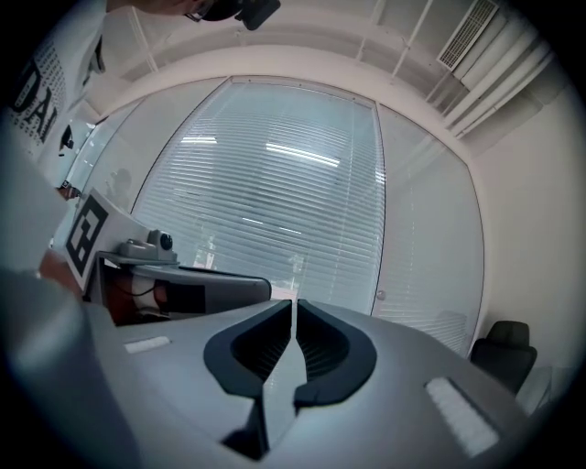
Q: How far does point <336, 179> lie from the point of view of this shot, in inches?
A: Estimated at 18.9 inches.
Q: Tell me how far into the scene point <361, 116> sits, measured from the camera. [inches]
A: Somewhere near 22.4 inches.
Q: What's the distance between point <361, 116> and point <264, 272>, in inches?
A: Approximately 34.7 inches.
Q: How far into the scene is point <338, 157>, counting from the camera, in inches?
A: Somewhere near 19.7 inches.
